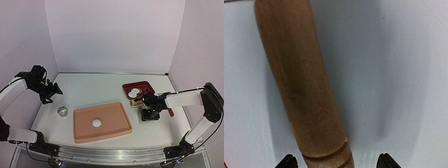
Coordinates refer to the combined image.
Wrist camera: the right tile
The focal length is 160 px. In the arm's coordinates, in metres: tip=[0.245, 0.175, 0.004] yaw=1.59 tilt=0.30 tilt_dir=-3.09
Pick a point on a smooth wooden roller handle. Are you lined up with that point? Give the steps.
Smooth wooden roller handle: at (301, 87)
Spot straight below the gripper: (342, 160)
Gap right in the image: about -0.020 m
Gap up in the image: about 0.051 m
Image right, in the arm's axes = (cos(yaw), sin(yaw)) = (cos(1.59), sin(1.59)) = (-0.019, 1.000)
Image up, in the arm's axes = (-sin(yaw), cos(yaw)) = (-1.000, -0.019)
Move = gap right * image right + gap up * image up = -0.020 * (-0.019, 1.000) + 0.051 * (-1.000, -0.019) = (-0.051, -0.021) m
Goal = tip + move = (0.245, 0.175) + (-0.051, -0.021) = (0.194, 0.154) m
Length of the move = sqrt((-0.051)^2 + (-0.021)^2) = 0.055 m
Lined up (within 0.02 m)? 0.055 >= 0.02, so no
